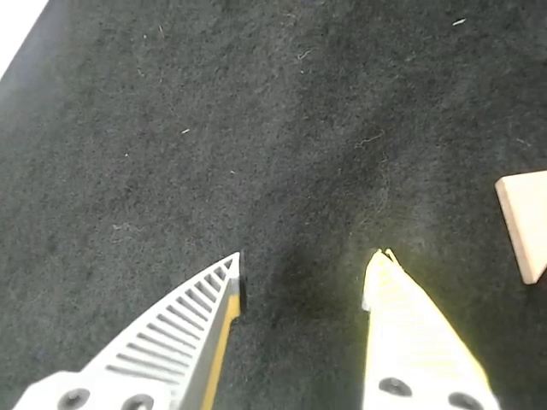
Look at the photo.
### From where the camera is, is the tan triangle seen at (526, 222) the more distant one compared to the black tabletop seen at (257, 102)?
no

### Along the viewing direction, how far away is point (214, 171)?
It's 15.0 centimeters away.

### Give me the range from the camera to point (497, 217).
That's 13.2 centimeters.

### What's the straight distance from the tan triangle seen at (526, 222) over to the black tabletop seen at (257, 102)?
Roughly 10.0 centimeters.

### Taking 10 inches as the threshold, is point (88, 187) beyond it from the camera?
no

